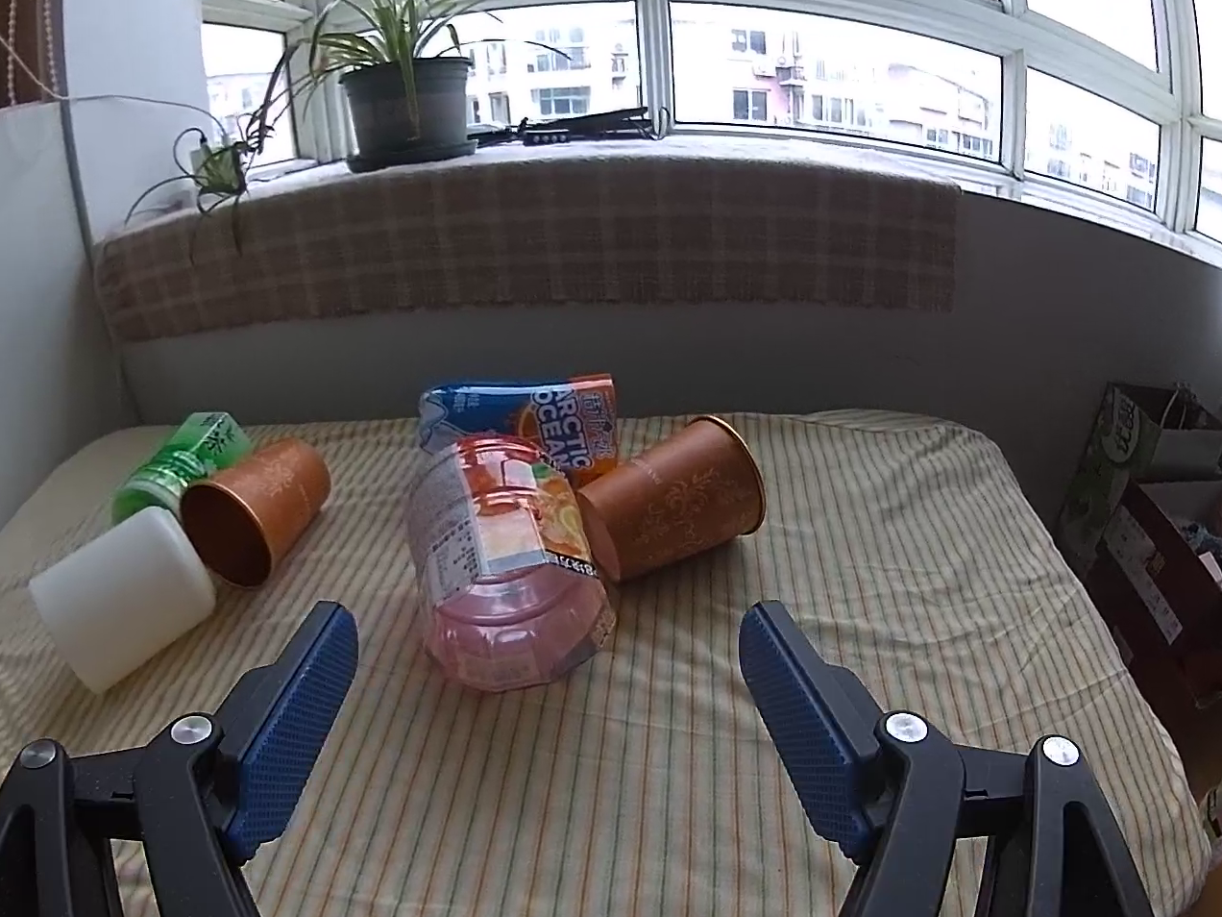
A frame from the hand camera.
The pink bottle seen at [488, 484] — how wide is it in reality? [m] Roughly 0.069 meters.
The pink bottle seen at [488, 484]: how long? [m] Roughly 0.114 meters.
What's the as-the-crow-flies distance from the white cup seen at [135, 589] to the green bottle seen at [210, 441]? [m] Roughly 0.150 meters.
Which is farther away in this picture, the pink bottle seen at [488, 484] or the copper cup seen at [263, 510]? The copper cup.
